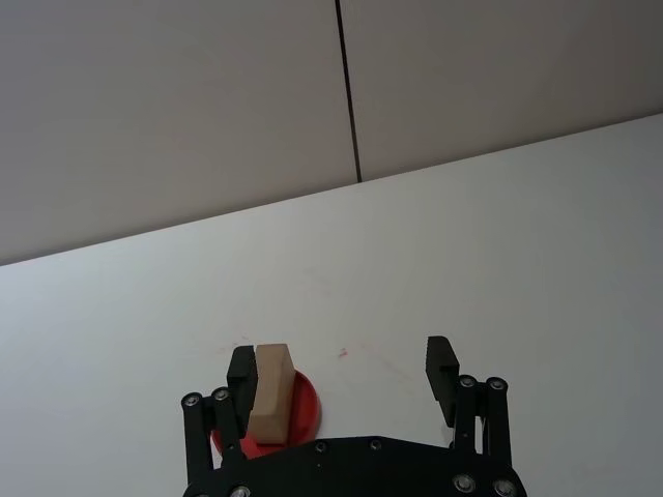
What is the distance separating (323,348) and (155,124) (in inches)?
10.14

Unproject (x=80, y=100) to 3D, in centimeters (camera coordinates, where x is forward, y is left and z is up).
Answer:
(35.0, 21.5, 12.8)

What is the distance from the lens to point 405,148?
44.6 cm

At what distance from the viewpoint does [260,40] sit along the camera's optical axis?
34.9cm

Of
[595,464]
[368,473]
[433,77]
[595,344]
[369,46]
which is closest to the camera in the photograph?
[368,473]

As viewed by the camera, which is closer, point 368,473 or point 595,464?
point 368,473

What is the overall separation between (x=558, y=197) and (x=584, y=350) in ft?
0.598

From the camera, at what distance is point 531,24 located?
38.7cm

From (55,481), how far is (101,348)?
10.2 cm

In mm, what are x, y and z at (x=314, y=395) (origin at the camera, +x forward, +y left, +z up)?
(239, 9, -86)

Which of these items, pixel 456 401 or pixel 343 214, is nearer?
pixel 456 401

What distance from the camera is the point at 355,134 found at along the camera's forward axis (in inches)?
16.74

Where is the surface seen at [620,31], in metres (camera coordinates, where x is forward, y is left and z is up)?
(0.410, -0.294, 0.221)

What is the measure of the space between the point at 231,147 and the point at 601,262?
1.109 ft

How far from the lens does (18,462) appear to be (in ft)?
0.824

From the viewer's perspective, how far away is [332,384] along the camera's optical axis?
0.261 m

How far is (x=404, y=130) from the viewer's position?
432 mm

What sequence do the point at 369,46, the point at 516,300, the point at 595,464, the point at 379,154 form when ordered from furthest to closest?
1. the point at 379,154
2. the point at 369,46
3. the point at 516,300
4. the point at 595,464

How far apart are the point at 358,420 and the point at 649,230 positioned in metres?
0.283

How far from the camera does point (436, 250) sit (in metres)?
0.349

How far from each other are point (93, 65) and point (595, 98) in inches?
20.03

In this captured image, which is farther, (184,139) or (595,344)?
(184,139)

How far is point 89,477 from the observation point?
236mm
